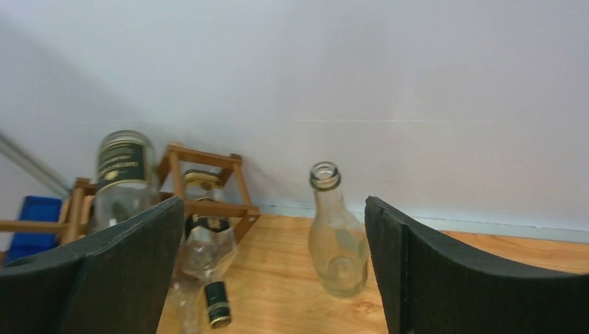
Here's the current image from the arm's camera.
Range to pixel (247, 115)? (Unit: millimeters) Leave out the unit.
474
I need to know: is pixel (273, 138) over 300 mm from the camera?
yes
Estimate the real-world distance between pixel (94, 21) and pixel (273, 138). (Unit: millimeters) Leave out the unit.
286
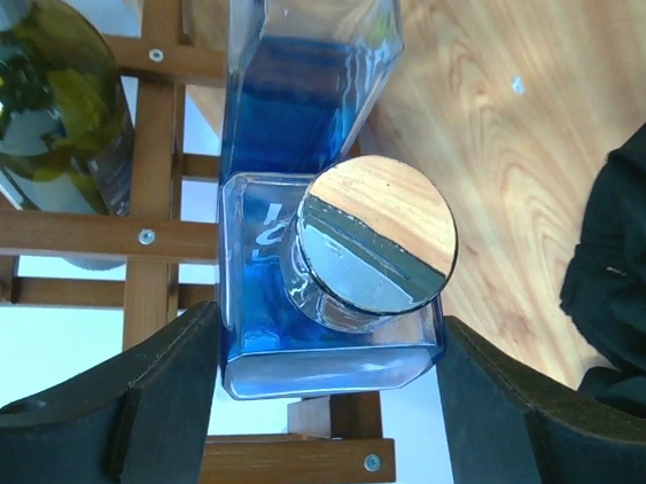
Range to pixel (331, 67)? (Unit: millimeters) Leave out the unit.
185
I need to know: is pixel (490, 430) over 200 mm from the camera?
no
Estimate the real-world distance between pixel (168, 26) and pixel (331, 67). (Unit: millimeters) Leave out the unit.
144
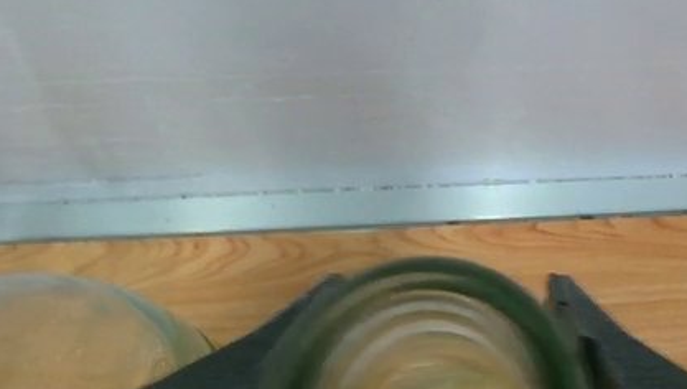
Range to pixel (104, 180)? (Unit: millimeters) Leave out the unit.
408
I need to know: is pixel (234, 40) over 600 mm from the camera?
no
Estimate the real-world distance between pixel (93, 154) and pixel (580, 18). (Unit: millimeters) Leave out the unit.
246
